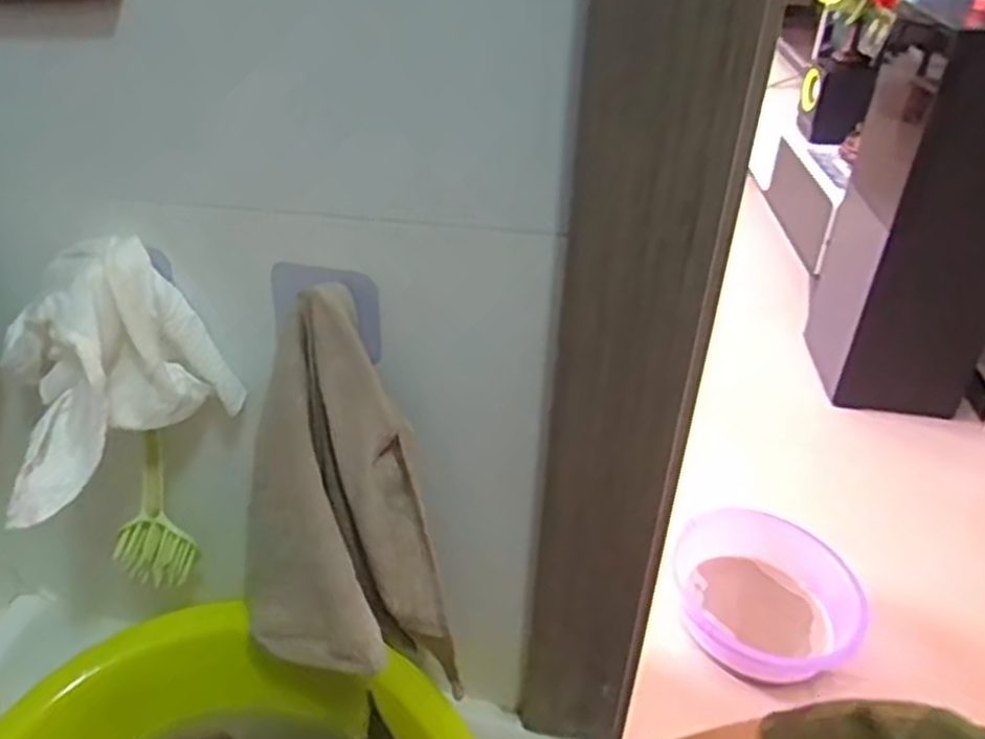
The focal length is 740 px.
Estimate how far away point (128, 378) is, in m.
0.360
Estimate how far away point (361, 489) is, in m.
0.373
